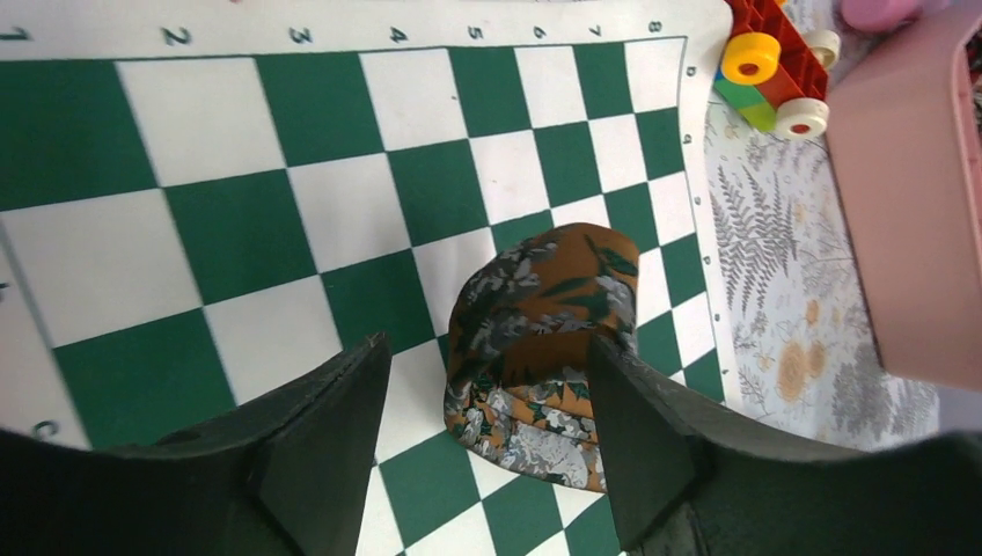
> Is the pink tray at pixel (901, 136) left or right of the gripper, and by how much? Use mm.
It comes to 301 millimetres right.
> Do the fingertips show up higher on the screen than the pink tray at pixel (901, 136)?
No.
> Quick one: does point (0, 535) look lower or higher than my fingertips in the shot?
Point (0, 535) is lower in the shot.
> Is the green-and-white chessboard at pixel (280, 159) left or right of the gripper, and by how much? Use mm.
It comes to 69 millimetres left.
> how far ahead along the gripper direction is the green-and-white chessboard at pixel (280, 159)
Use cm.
Approximately 5.6 centimetres.
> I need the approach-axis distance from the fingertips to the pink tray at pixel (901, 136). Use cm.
23.4 centimetres or so.
